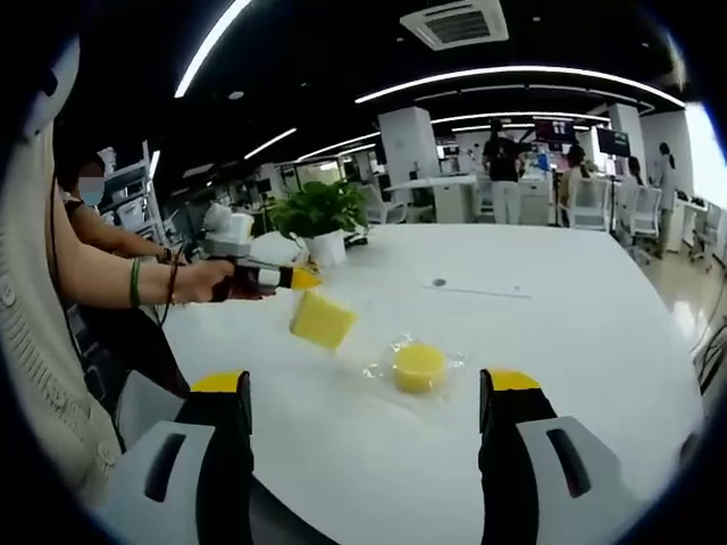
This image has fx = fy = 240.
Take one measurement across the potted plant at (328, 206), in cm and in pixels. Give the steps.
Real size ~ 26.0 cm
Opposite edges: (303, 237), (348, 183)
Size in pixels = sqrt((348 - 303)**2 + (237 - 183)**2) = 70 px
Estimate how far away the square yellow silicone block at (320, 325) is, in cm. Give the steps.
Real size ~ 6.9 cm
Opposite edges: (313, 342), (331, 303)
Size in pixels = sqrt((331 - 313)**2 + (342 - 303)**2) = 43 px
Distance from the camera = focal length * real size / size in pixels = 240 * 6.9 / 43 = 38.5 cm
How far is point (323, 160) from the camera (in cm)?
534.3
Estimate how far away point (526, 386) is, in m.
0.072
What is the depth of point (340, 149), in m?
5.271
